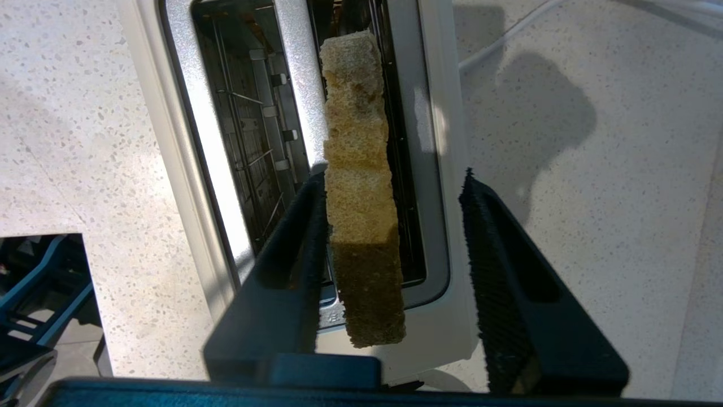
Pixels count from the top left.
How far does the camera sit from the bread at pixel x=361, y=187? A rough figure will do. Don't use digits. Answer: Nine centimetres
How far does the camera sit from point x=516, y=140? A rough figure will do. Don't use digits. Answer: Thirty-four centimetres
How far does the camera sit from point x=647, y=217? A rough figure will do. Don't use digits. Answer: Thirty-eight centimetres
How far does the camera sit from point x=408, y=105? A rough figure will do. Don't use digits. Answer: Fifteen centimetres
